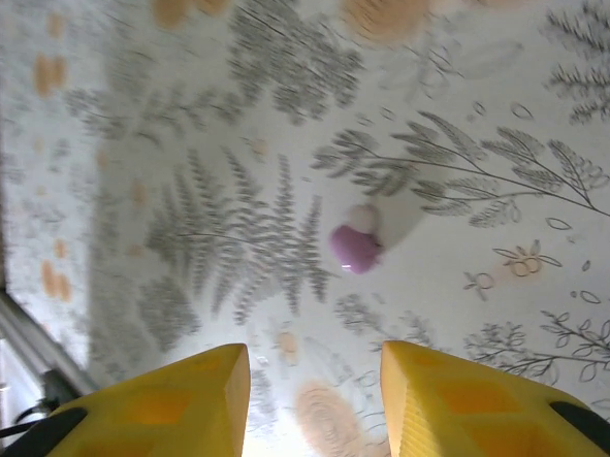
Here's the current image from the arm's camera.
1. What distance lies between the lilac earbud at pixel (356, 248) and the tips of the gripper? In cm, please. Tell me briefly.
From the fingertips, the distance to the lilac earbud at pixel (356, 248) comes to 7.1 centimetres.
